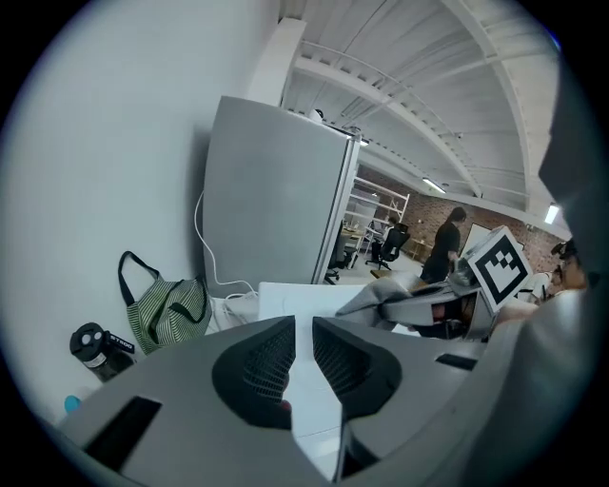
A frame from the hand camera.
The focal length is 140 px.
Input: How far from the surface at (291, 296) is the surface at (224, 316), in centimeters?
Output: Best guess: 29.8 centimetres.
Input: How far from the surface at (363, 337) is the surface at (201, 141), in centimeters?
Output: Best guess: 69.1 centimetres.
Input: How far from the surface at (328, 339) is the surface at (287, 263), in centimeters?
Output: Best guess: 53.6 centimetres.
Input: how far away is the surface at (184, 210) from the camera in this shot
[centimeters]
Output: Maybe 42.8 centimetres.
